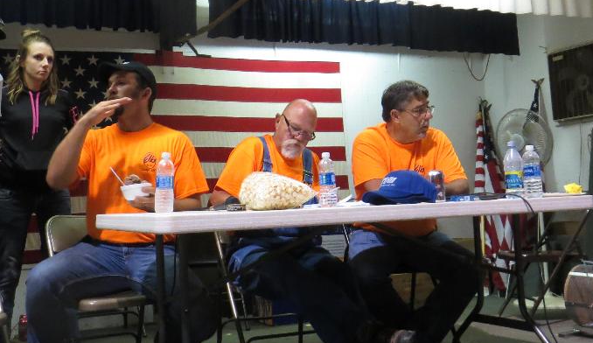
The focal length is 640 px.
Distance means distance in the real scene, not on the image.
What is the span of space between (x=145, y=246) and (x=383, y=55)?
432cm

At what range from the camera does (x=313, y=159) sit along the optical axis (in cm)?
318

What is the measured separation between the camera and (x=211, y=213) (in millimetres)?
2041

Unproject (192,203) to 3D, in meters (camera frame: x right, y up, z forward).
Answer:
(-0.44, -0.14, 2.69)

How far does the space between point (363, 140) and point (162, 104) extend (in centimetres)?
257

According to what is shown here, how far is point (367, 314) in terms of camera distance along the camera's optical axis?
266 cm

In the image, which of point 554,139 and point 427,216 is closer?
point 427,216

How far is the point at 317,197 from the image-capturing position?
2458 mm

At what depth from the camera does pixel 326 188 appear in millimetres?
2417

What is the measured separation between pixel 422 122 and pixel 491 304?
2761 millimetres

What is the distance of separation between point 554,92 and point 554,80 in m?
0.11

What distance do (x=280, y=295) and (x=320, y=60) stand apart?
3703mm

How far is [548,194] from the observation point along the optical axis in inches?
112

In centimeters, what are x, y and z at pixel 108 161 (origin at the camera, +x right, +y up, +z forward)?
(-81, 4, 271)

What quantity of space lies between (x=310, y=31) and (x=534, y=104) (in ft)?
7.76

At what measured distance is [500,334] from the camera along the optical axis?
12.6 ft

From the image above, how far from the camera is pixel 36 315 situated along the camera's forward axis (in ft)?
7.89

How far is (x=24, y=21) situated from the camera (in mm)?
4565

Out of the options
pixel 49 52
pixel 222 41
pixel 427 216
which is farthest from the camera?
pixel 222 41

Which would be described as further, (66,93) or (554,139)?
(554,139)

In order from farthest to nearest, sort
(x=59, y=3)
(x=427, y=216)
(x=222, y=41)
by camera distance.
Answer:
(x=222, y=41), (x=59, y=3), (x=427, y=216)

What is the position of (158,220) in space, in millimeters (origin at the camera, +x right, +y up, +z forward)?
(-409, -144, 1876)

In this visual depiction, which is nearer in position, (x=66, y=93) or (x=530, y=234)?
(x=66, y=93)
